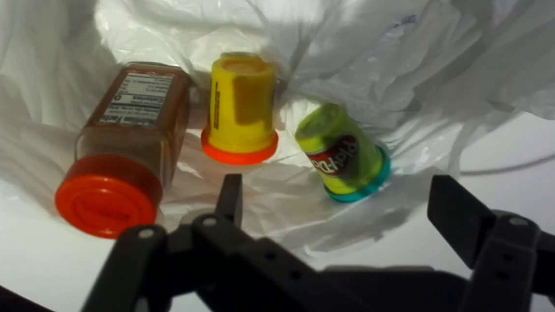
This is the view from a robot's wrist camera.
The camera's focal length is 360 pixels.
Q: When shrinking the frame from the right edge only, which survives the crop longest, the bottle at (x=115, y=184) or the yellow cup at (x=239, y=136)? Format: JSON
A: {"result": "the bottle"}
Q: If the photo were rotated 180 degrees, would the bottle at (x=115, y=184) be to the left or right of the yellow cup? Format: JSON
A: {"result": "right"}
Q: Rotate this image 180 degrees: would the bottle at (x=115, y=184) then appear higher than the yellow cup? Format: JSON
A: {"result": "yes"}
